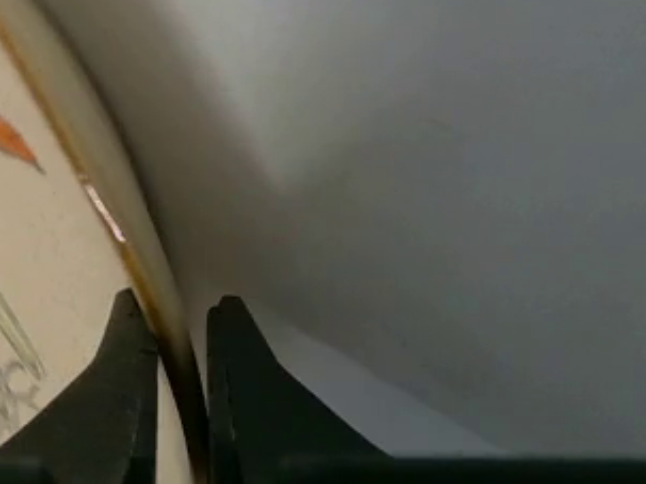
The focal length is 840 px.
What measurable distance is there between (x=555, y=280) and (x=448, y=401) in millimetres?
31

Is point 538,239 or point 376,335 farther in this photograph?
point 376,335

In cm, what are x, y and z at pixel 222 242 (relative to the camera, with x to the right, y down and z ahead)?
(-1.7, 0.0, 14.2)

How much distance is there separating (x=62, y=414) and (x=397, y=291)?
0.051 meters

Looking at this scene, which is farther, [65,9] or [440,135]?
[65,9]

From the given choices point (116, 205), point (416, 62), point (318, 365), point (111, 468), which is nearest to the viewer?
point (111, 468)

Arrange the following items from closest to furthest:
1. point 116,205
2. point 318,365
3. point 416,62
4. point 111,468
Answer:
point 111,468, point 416,62, point 116,205, point 318,365

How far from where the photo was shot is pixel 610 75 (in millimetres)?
87

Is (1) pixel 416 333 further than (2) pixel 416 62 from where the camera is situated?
Yes

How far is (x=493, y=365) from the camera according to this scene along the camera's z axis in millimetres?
117

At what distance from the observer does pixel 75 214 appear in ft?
0.493

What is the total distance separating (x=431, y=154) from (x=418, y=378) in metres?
0.038

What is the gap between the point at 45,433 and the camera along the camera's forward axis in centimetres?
8.3

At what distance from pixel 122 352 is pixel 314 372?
4.1cm

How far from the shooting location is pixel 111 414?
90mm

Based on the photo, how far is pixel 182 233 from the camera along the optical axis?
0.486ft

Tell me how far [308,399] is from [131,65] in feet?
0.216

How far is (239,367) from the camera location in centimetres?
10.8

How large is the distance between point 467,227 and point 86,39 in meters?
0.073

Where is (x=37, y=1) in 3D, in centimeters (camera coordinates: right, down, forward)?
(-5.0, -4.2, 14.0)

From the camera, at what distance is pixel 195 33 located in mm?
120

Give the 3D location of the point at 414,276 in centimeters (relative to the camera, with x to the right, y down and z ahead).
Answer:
(1.2, 0.4, 11.7)

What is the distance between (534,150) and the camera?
0.096m
